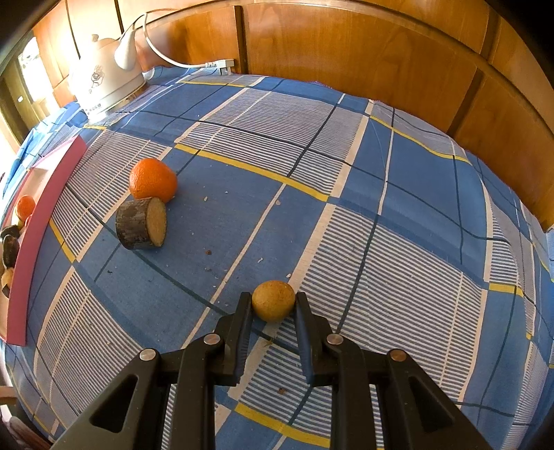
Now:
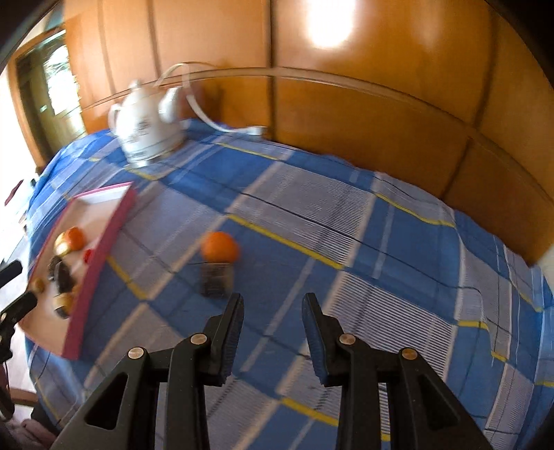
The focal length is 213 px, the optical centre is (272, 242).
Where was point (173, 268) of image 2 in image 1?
[104, 218]
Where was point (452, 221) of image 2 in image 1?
[467, 159]
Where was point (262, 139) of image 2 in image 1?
[230, 73]
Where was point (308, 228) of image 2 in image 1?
[279, 150]
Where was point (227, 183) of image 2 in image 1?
[180, 114]
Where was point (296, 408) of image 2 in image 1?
[260, 419]
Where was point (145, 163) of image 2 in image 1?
[102, 116]
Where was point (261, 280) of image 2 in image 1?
[206, 219]
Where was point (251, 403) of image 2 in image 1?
hidden
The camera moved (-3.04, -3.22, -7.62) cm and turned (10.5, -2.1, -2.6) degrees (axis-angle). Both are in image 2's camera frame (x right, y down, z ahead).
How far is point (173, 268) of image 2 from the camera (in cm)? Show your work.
In image 1: (104, 218)
Lens distortion: too large to triangulate
Depth by eye ~ 23.7 cm
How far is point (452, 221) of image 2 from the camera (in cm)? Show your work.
In image 1: (467, 159)
Lens distortion: too large to triangulate
Depth by eye ~ 26.5 cm
